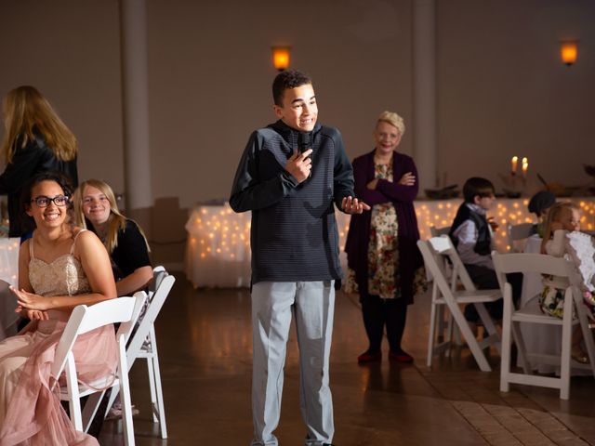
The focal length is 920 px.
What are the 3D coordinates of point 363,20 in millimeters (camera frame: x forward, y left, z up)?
(11023, -795, 2418)

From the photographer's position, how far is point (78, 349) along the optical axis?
3.51 m

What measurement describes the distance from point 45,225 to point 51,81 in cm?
761

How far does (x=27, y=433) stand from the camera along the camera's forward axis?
323 centimetres

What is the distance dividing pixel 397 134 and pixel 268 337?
2292 millimetres

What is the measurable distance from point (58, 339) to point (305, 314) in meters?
0.94

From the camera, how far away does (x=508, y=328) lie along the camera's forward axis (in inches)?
190

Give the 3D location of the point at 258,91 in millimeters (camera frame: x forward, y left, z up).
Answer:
(11031, 462, 1574)

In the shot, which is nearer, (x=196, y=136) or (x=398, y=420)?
(x=398, y=420)

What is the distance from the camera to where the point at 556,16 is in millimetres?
10930

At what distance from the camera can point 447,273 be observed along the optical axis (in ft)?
21.8

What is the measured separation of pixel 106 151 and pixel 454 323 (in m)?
6.13

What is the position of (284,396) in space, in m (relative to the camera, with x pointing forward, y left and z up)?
(4.86, 0.07, -0.91)

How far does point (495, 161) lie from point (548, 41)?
60.6 inches

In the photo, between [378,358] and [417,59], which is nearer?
[378,358]

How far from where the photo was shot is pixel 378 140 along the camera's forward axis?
5492mm

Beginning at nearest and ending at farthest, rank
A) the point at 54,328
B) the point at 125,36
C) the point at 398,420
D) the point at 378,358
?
1. the point at 54,328
2. the point at 398,420
3. the point at 378,358
4. the point at 125,36

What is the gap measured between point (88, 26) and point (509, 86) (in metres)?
5.05

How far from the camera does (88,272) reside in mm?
3709

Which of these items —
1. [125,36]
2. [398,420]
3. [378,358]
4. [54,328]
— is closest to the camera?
[54,328]

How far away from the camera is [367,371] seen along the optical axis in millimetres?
5371

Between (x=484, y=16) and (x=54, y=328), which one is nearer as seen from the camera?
(x=54, y=328)

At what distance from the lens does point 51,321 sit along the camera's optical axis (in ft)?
11.9
